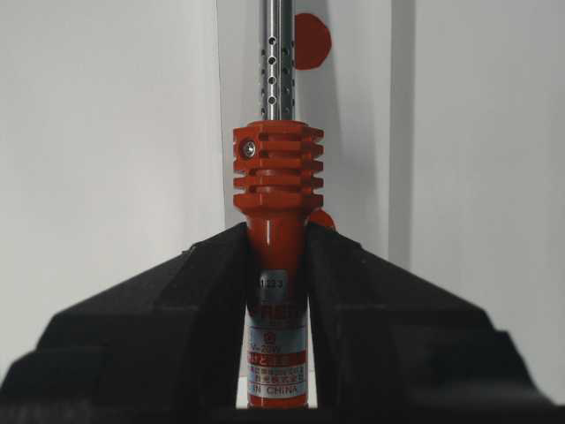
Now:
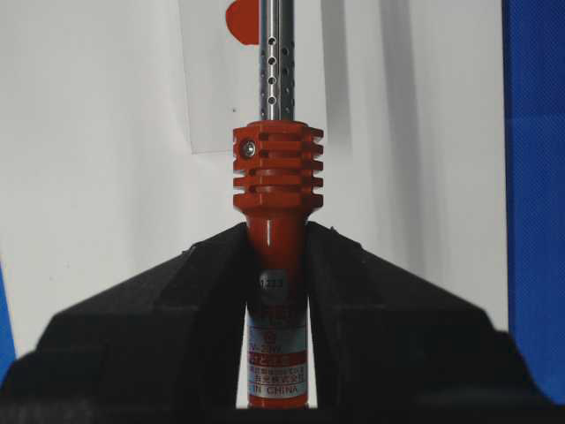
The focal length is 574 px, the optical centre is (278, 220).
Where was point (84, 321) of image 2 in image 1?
on the gripper
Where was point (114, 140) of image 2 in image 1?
hidden
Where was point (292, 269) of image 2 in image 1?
moved
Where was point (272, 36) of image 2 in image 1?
moved
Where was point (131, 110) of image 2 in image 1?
hidden
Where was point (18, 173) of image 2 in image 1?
hidden
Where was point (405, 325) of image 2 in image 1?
on the gripper
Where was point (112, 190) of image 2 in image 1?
hidden
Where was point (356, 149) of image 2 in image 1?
hidden
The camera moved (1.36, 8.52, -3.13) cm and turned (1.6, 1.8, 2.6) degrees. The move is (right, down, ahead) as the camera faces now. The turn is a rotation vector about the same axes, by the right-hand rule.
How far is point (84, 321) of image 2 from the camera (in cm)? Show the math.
Match in image 1: it moves with the camera, so can't triangulate
Depth ~ 7.7 cm
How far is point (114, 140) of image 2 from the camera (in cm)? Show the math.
Match in image 1: hidden, so can't triangulate
Depth ~ 24.8 cm
